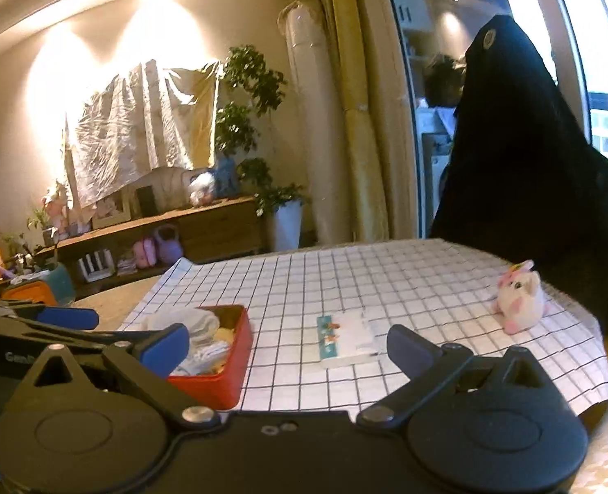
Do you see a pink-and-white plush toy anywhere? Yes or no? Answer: yes
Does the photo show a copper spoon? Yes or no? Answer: no
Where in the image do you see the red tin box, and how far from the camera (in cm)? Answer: (231, 370), 33 cm
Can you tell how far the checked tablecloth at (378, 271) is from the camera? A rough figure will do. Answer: 64 cm
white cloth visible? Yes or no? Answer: yes
